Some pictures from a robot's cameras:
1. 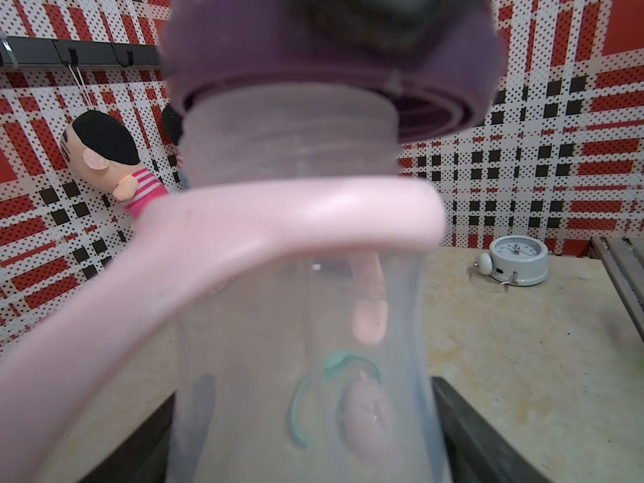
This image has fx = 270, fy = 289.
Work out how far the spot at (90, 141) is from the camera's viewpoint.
369mm
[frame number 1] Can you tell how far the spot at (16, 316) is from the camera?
400mm
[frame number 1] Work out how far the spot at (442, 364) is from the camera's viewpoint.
354mm
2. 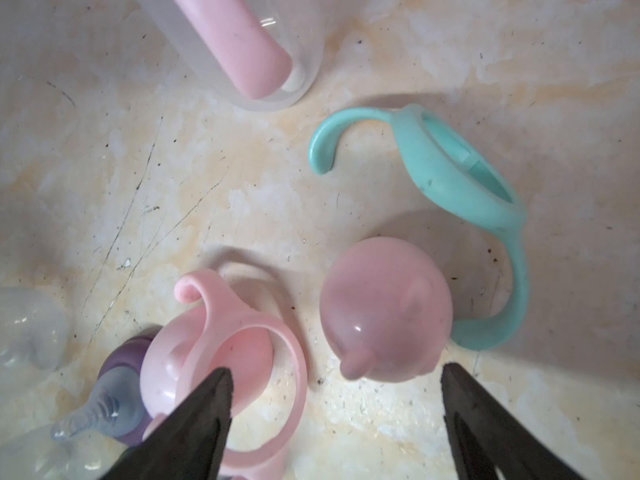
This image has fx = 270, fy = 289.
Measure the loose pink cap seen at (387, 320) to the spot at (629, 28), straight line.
183mm
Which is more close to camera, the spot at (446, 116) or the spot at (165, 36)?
the spot at (446, 116)
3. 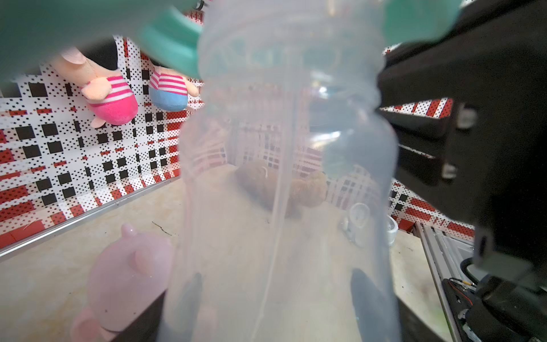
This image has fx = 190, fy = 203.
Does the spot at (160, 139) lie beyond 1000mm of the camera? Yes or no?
no
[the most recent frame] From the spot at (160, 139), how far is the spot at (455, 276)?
824mm
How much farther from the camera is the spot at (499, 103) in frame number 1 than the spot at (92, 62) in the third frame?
211mm
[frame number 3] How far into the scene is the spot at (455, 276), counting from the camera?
431mm
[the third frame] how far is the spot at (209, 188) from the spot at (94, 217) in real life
509mm
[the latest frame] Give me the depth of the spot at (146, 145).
544mm
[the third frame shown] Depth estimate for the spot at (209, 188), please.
74mm
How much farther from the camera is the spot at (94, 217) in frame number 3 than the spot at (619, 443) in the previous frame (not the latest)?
293mm
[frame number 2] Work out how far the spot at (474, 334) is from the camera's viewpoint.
133mm
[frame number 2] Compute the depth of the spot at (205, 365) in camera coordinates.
131mm
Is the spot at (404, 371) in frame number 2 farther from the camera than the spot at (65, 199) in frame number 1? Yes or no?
no
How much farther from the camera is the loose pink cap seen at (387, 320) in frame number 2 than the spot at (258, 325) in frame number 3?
50mm
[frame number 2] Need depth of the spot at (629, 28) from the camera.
125mm
